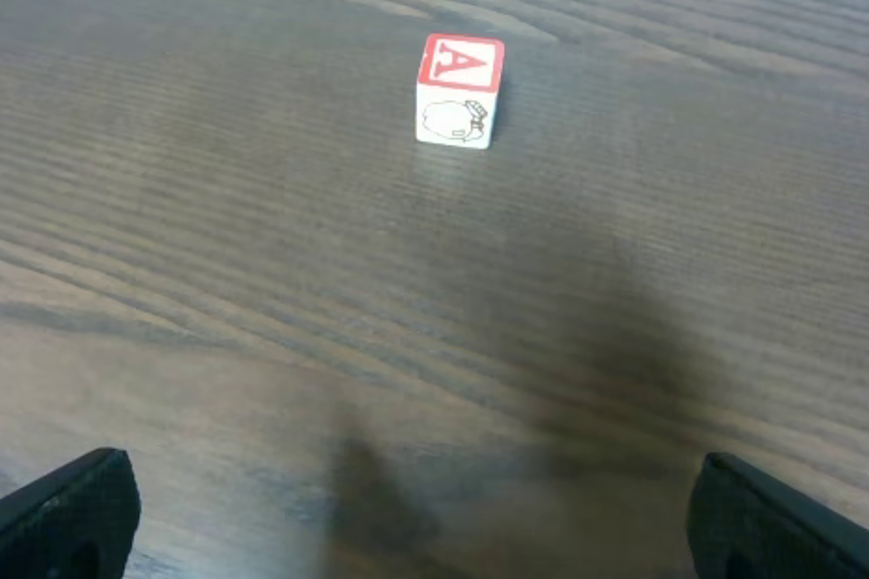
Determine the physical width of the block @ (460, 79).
3.0 centimeters

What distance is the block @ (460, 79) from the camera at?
22.4 centimeters

